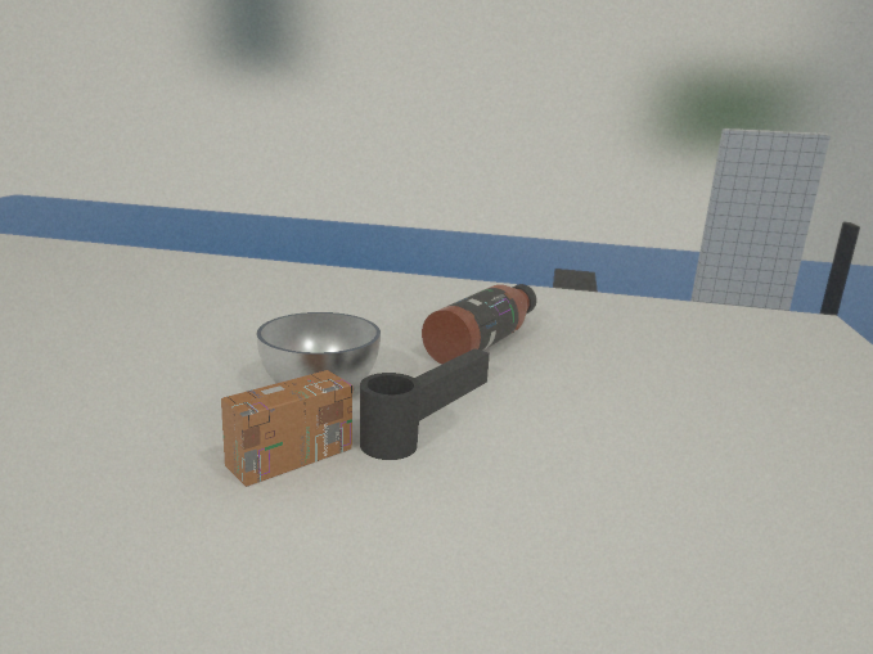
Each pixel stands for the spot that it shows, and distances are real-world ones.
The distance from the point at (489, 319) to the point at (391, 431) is 18.6cm.
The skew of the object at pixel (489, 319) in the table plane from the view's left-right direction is 58°.
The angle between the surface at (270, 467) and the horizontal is 90°.
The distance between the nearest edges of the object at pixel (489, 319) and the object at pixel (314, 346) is 5.9cm.
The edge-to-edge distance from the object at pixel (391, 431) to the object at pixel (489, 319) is 11.7cm.
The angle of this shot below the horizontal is 19°.
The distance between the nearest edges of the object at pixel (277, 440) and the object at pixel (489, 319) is 14.6cm.
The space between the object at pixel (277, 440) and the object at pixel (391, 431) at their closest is 0.5cm.
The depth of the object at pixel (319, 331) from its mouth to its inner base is 3.7cm.
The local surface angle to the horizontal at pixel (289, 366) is 82°.
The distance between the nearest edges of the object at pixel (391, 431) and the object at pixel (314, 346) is 3.3cm.
